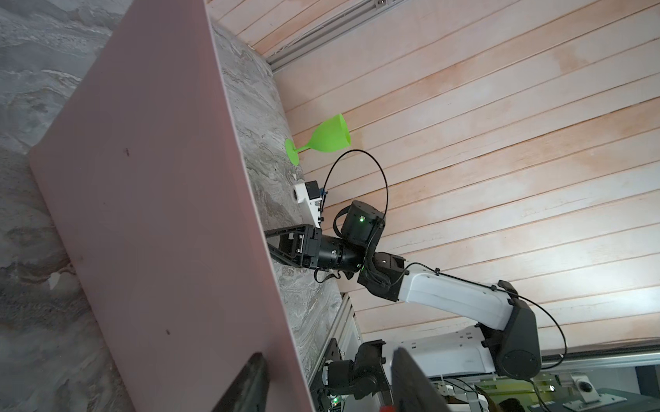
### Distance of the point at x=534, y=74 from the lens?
69.1 cm

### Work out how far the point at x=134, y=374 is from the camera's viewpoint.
20.6 cm

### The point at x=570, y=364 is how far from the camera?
72.3 cm

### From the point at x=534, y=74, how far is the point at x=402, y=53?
34.1 cm

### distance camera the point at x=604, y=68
65.7 cm

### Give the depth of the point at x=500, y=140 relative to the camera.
73.1 cm

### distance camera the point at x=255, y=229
8.9 cm

